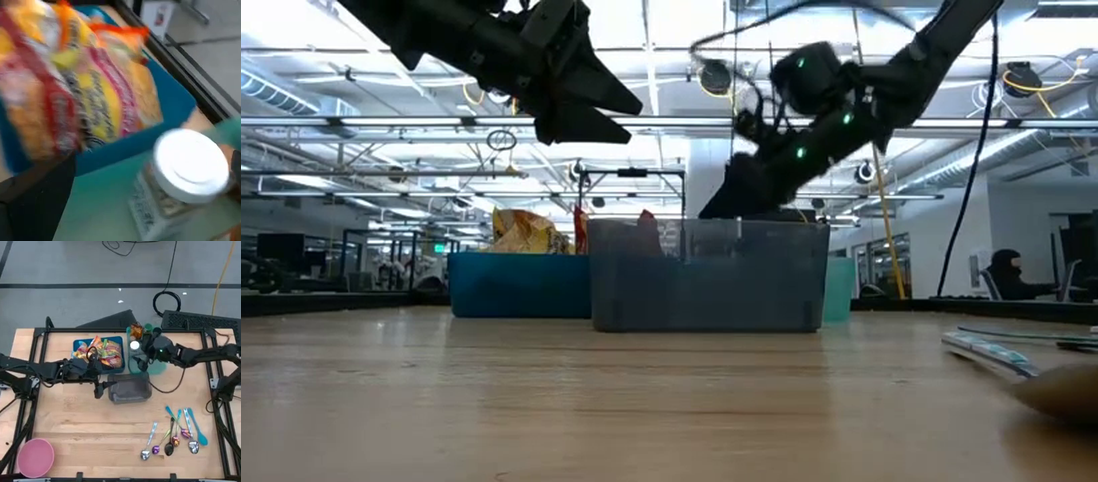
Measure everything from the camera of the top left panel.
Query: To aim straight at the white lid near (191, 164), how far up or down in the gripper's frame should the gripper travel? No need to be exact. Use a full sentence.
Result: To bring the jaws onto the white lid near (191, 164) vertically in the wrist view, the gripper should travel 1 centimetre down.
Query: Lateral offset direction of the white lid near (191, 164) relative to the TCP: left or right? Use a full sentence.
Result: Relative to my fingers, the white lid near (191, 164) is on my right.
